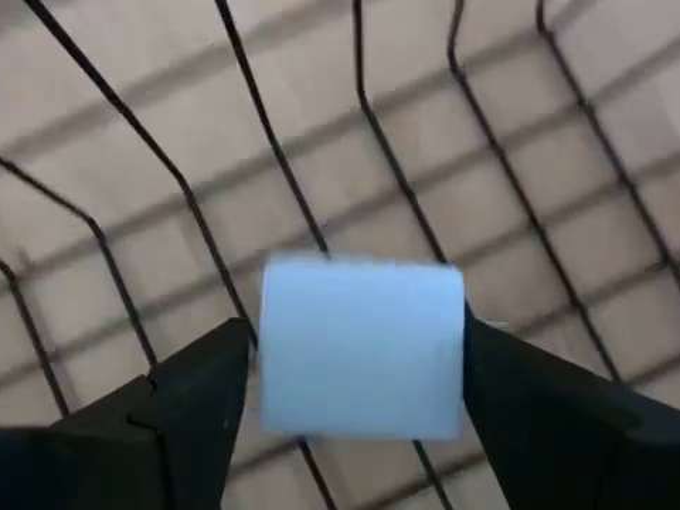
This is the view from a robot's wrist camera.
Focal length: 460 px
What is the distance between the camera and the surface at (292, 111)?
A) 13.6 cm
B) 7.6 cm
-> A
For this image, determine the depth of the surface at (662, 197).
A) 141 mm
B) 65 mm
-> A
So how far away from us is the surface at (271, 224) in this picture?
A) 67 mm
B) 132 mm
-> B
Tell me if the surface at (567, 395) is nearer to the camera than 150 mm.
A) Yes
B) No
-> A
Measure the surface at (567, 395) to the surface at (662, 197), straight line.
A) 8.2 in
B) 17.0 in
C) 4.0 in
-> C
